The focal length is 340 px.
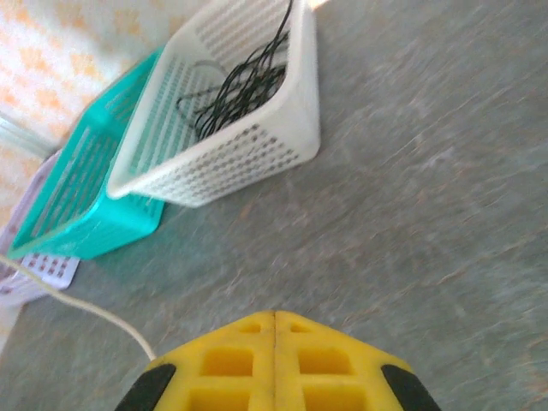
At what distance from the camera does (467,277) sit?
0.215m

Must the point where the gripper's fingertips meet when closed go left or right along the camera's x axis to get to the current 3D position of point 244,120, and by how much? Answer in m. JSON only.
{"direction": "left", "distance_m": 0.027}

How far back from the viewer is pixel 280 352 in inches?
2.68

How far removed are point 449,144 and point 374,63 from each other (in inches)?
6.14

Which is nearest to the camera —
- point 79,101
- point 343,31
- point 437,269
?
point 437,269

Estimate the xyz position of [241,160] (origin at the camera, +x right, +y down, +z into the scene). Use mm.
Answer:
(-36, -42, 333)

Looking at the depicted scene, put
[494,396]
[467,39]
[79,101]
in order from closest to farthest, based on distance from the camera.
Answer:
1. [494,396]
2. [467,39]
3. [79,101]

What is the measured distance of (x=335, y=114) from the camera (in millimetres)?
374

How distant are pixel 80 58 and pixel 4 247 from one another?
16.73 inches

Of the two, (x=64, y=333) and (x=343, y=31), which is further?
(x=64, y=333)

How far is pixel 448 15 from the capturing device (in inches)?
13.55

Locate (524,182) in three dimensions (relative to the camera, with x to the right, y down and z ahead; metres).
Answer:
(0.166, -0.013, 0.223)

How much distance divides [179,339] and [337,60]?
37.7cm

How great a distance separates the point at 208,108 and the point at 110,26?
0.251 meters

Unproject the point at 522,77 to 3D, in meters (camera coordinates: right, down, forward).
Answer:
(0.193, -0.099, 0.261)

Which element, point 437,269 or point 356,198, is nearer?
point 437,269

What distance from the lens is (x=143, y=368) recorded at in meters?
0.355

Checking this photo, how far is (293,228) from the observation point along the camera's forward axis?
32.7 cm

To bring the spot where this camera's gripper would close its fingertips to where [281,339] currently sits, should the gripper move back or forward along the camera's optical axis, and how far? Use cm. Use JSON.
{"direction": "back", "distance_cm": 2.0}

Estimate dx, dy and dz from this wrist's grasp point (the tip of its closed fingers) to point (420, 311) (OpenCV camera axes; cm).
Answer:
(9.5, 3.7, 12.9)

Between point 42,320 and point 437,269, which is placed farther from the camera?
point 42,320

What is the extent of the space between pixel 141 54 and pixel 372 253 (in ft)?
1.908

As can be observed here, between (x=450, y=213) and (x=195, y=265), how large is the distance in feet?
0.895

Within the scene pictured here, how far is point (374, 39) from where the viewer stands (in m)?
0.400

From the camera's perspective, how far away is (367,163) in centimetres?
31.1

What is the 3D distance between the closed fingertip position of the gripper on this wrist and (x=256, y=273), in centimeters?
23.6

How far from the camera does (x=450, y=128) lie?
0.910 ft
